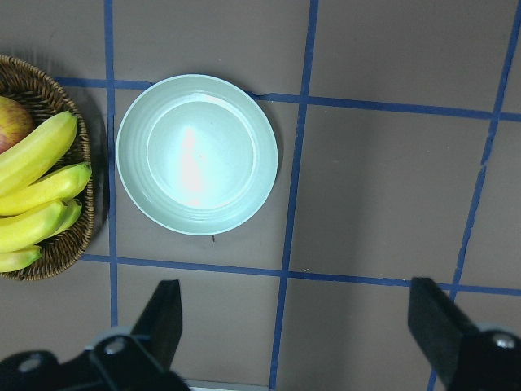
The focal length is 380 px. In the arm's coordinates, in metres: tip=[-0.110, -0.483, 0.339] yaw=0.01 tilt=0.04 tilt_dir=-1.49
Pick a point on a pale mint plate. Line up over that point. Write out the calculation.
Pale mint plate: at (196, 146)
Spot straight below the gripper: (281, 160)
Offset right in the image ≈ -0.106 m
Offset up in the image ≈ 0.022 m
Image right, in the arm's axes = (cos(yaw), sin(yaw)) = (cos(0.01), sin(0.01)) = (1.000, 0.010)
Image up, in the arm's axes = (-sin(yaw), cos(yaw)) = (-0.010, 1.000)
Move = offset right × image right + offset up × image up = -0.106 × (1.000, 0.010) + 0.022 × (-0.010, 1.000) = (-0.106, 0.021) m
Goal = tip + move = (-0.110, -0.483) + (-0.106, 0.021) = (-0.216, -0.462) m
Distance to move = √((-0.106)² + 0.021²) = 0.108 m
Lined up before moving (within 0.02 m)? 0.108 ≥ 0.02, so no
